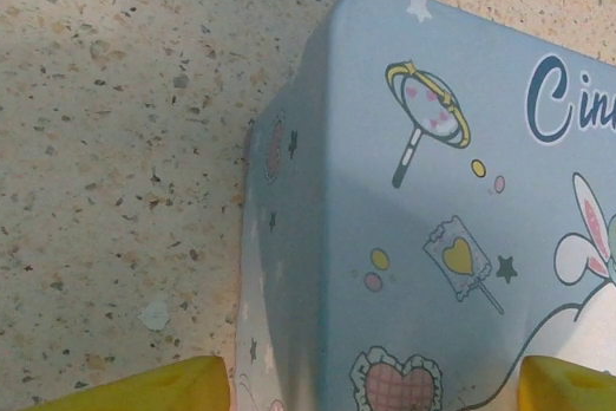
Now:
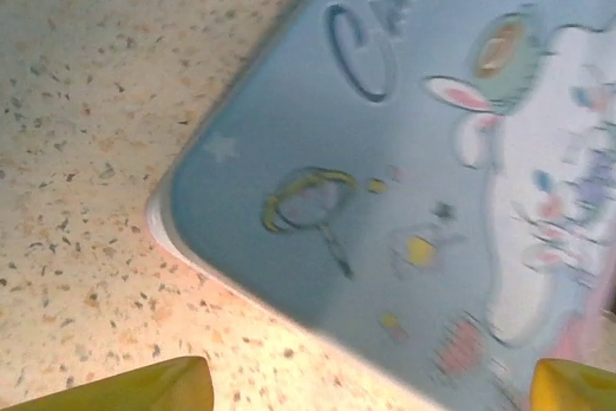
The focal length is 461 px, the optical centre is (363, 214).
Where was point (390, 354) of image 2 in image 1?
moved
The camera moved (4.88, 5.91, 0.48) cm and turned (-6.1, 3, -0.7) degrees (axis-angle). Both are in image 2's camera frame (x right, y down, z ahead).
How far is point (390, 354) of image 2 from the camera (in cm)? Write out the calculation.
Same point in image 1: it moved, so can't triangulate
Depth by eye ≈ 10.4 cm
